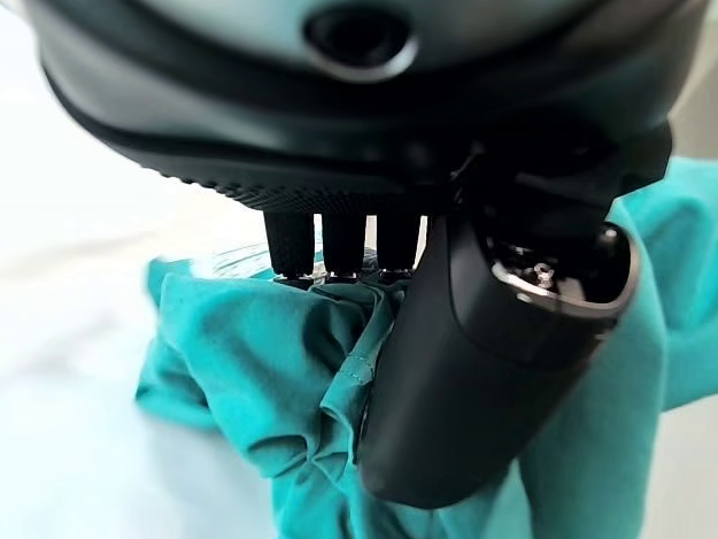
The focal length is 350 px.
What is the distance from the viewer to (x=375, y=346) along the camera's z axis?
0.10m

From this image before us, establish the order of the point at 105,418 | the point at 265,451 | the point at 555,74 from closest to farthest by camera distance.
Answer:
the point at 555,74
the point at 265,451
the point at 105,418

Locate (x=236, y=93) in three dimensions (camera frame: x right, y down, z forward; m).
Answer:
(-0.017, -0.025, 0.051)

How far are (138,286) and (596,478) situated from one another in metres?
0.22

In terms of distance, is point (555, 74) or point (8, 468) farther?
point (8, 468)

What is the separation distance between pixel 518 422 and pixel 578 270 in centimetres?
3.3

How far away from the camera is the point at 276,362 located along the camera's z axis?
0.333ft

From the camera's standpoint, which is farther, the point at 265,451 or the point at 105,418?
the point at 105,418

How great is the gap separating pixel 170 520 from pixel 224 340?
8.0 cm

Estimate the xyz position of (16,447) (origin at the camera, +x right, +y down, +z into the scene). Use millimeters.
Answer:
(-131, 68, 134)

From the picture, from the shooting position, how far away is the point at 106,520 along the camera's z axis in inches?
4.89

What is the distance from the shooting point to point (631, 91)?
4.7 cm

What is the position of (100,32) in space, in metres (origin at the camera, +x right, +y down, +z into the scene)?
(-0.031, -0.029, 0.044)

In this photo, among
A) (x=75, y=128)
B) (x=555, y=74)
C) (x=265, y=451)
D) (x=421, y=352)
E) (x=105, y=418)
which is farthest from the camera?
(x=75, y=128)

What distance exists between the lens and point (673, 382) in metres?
0.12

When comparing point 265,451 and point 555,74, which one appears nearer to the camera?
point 555,74

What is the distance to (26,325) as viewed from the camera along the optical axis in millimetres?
169

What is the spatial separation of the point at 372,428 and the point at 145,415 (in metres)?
0.12

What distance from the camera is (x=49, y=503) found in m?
0.12

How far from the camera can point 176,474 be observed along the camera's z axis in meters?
0.14

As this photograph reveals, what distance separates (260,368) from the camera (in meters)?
0.10

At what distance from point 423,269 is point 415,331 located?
13mm
